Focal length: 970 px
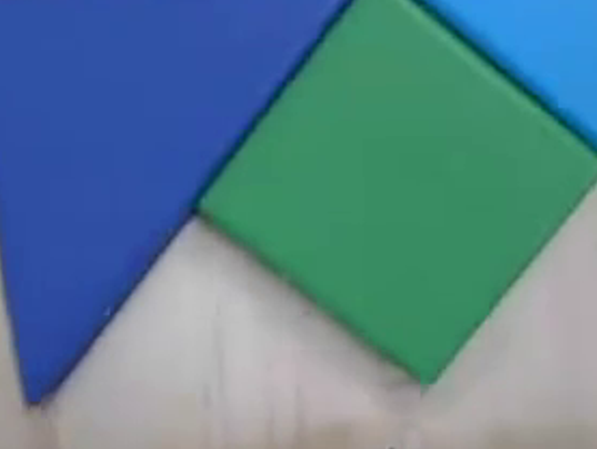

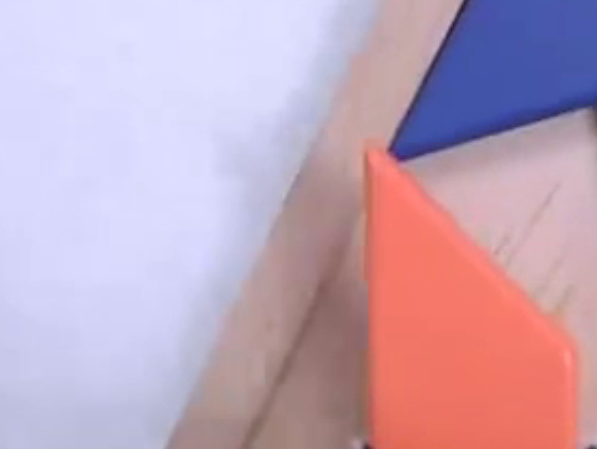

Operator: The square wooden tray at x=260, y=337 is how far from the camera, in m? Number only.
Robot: 0.147
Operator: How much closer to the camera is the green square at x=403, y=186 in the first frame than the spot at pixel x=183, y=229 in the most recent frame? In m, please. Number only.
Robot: 0.029
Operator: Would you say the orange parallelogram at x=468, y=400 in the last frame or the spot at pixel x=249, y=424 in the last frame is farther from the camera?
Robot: spot at pixel x=249, y=424 in the last frame
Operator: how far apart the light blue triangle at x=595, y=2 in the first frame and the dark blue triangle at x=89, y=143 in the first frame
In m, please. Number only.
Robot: 0.066
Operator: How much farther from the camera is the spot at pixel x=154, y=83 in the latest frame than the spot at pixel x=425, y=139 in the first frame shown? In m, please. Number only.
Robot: 0.029
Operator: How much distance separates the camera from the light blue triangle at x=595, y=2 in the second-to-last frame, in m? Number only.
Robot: 0.122
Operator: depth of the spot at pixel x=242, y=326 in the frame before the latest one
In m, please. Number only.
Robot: 0.132
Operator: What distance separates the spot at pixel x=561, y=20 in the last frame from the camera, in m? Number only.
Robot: 0.134
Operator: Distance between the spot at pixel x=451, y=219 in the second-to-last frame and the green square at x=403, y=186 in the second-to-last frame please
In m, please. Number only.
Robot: 0.007
